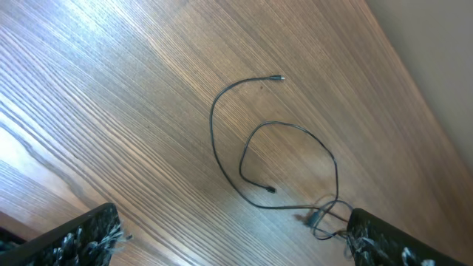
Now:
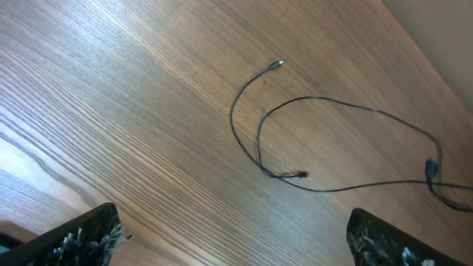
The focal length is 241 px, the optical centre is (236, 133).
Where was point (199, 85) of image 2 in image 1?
[197, 83]
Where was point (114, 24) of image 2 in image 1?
[118, 13]
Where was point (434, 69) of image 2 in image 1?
[418, 91]
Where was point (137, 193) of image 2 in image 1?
[125, 186]
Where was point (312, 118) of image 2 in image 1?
[302, 127]
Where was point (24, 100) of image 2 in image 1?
[15, 81]
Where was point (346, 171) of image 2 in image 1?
[329, 179]
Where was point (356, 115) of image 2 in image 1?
[344, 128]
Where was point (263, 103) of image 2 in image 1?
[258, 108]
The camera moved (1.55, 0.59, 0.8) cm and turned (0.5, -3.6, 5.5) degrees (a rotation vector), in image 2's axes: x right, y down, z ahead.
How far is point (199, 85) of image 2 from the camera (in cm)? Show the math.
Same point in image 1: (197, 83)
Lens distortion: small
Without the rotation = (197, 83) rotated by (-0.5, 3.6, -5.5) degrees = (208, 89)
Parallax in x = 208 - 199 = 9 px, too small to triangulate
Depth ≈ 41.2 cm
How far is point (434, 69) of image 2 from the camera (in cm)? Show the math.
Same point in image 1: (418, 91)
Lens distortion: small
Without the rotation = (418, 91) rotated by (-0.5, 3.6, -5.5) degrees = (437, 72)
Parallax in x = 437 - 434 = 3 px, too small to triangulate
Depth ≈ 53.5 cm
